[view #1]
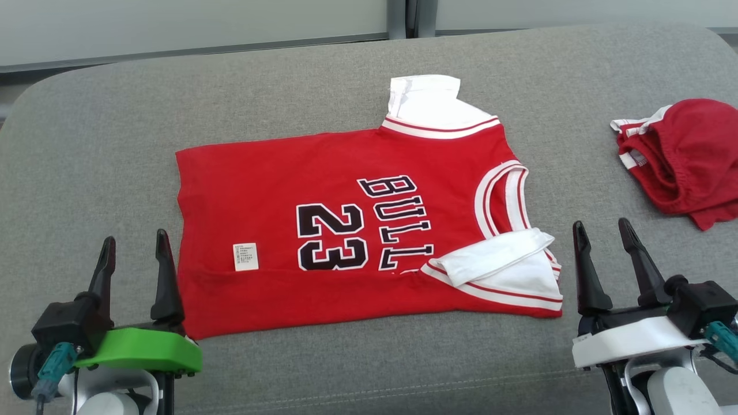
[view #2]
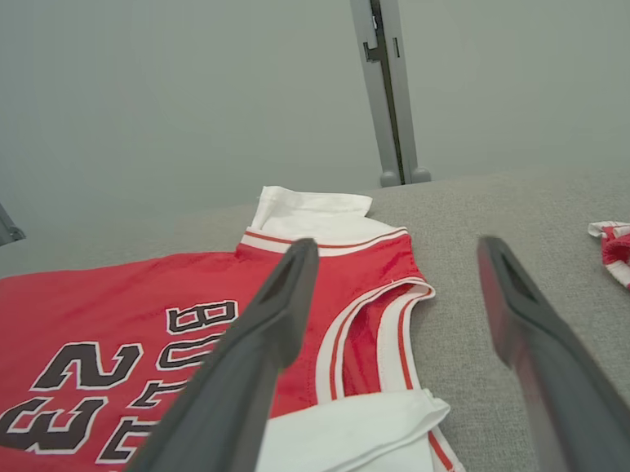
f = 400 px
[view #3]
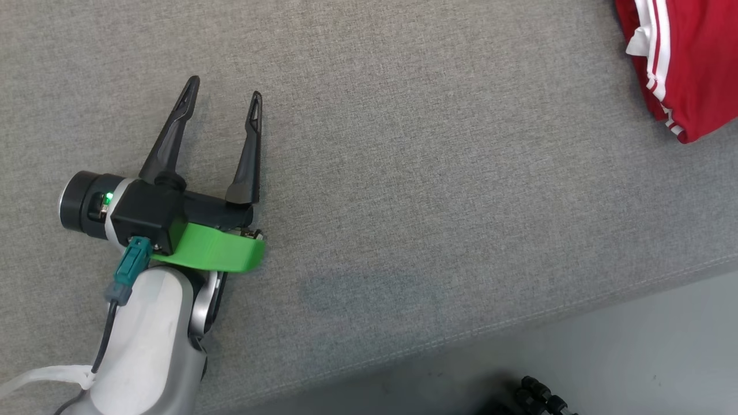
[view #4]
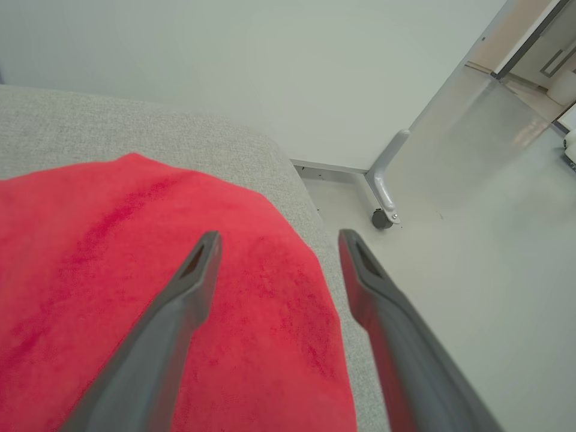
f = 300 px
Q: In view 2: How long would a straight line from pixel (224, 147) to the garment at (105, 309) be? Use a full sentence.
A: The distance separating pixel (224, 147) and the garment at (105, 309) is roughly 60.0 cm.
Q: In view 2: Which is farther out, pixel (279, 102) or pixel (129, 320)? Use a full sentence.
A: When pixel (279, 102) and pixel (129, 320) are compared by camera distance, the farther is pixel (279, 102).
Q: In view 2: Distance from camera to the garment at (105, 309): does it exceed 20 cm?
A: yes
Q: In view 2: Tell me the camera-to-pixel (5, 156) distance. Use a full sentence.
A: The range from the camera to pixel (5, 156) is 106.4 cm.
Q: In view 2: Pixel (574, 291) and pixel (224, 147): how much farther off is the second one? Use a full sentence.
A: The difference in camera distance, pixel (224, 147) minus pixel (574, 291), is 67.1 cm.
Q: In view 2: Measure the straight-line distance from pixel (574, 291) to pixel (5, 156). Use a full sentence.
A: Pixel (574, 291) and pixel (5, 156) are 124.2 cm apart.
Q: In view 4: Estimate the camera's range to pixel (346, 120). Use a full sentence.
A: The camera is separated from pixel (346, 120) by 85.0 cm.
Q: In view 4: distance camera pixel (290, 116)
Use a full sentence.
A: The distance between the lens and pixel (290, 116) is 81.8 cm.
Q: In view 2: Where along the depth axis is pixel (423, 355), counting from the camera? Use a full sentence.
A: From the lens, pixel (423, 355) is about 25.5 cm away.
